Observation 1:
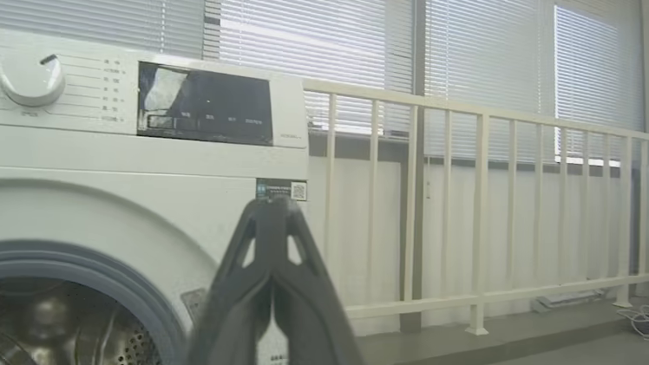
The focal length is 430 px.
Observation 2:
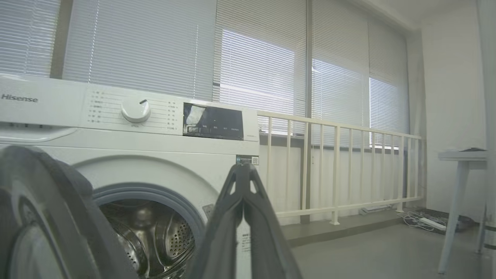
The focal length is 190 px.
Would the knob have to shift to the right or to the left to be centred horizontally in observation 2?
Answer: Right.
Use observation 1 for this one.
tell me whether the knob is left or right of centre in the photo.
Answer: Left.
